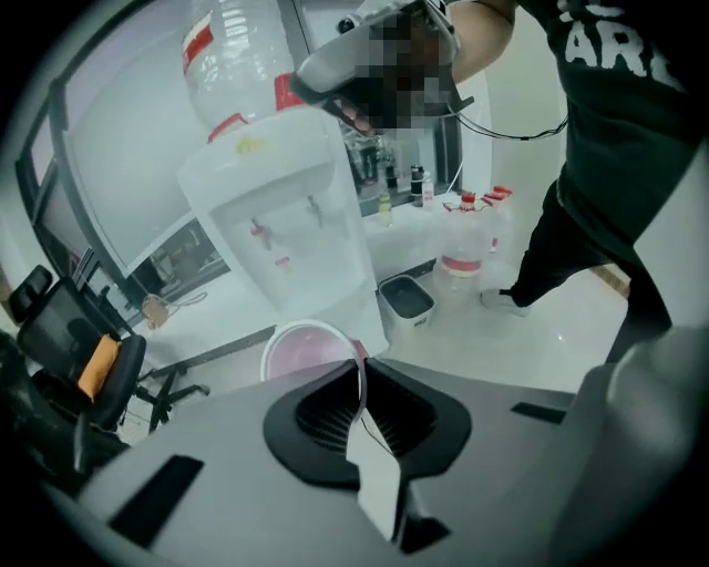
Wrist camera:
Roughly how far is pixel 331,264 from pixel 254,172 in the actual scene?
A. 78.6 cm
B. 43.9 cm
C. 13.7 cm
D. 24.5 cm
D
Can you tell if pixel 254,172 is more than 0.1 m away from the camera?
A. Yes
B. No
A
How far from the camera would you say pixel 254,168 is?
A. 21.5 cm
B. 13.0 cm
A
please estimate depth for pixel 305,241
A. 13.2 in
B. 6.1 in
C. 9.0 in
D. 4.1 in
A
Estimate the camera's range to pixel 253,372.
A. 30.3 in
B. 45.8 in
A
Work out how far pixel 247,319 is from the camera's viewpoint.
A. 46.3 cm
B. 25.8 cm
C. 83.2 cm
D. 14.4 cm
C
